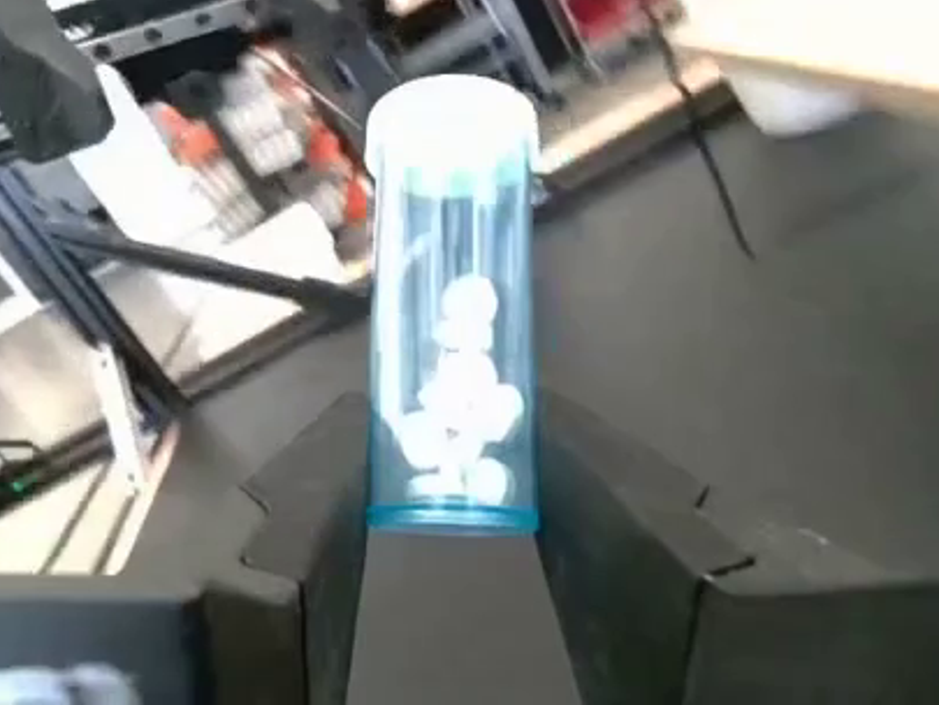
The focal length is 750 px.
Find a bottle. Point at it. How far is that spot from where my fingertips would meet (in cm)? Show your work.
Where the fingertips would meet: pixel (442, 420), depth ≈ 10.9 cm
Bottle: pixel (450, 126), depth ≈ 11.1 cm
Forward = object depth - fingertip depth = 11.1 - 10.9 = 0.2 cm
Right of the fingertips ≈ 0.2 cm
Down from the fingertips ≈ -4.3 cm
Total distance = √(forward² + right² + down²) = √(0.2² + 0.2² + (-4.3)²) = 4.3 cm
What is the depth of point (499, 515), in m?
0.094
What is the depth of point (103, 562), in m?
0.586
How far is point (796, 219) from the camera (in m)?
0.472
